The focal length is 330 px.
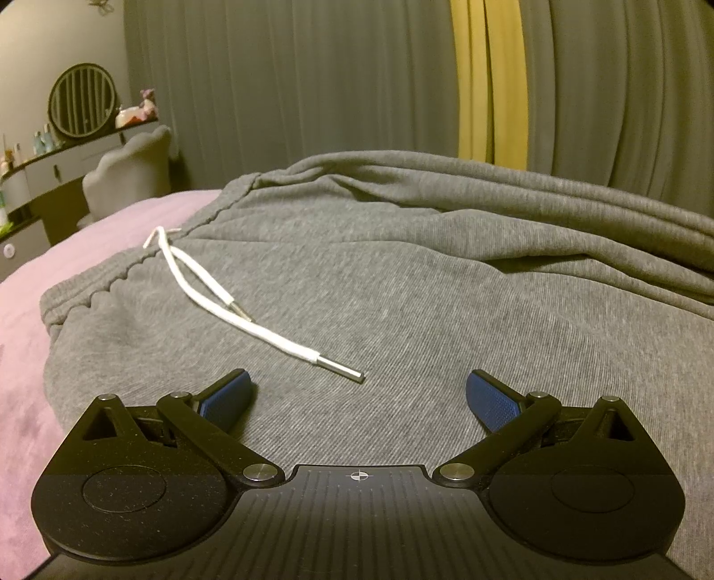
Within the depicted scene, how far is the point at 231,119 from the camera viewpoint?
3.270ft

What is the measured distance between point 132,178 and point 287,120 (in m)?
0.62

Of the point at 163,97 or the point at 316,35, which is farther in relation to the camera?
the point at 163,97

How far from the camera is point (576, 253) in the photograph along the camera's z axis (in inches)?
6.49

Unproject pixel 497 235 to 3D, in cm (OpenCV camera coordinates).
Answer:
(8.6, -3.4, 18.0)

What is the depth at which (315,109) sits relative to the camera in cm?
89.7

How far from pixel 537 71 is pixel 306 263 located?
899 millimetres

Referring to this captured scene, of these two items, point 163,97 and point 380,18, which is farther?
point 163,97

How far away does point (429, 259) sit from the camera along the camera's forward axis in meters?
0.19

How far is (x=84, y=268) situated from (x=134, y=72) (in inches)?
57.07

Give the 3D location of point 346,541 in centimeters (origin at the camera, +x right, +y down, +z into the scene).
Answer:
(-0.1, 4.1, 4.3)

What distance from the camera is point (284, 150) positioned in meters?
1.00

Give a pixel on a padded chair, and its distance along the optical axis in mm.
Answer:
[130,174], 960 mm

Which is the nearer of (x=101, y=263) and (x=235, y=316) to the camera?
(x=235, y=316)

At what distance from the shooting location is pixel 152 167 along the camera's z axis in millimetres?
1038

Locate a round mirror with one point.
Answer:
(83, 101)

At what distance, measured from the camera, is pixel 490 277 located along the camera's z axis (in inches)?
6.91

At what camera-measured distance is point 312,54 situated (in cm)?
80.5

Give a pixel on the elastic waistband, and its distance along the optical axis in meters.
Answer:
(134,263), 0.238 meters

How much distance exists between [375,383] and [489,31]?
1.00m

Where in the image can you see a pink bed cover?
(27, 321)

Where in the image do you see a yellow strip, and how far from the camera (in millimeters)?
(489, 80), 724 millimeters
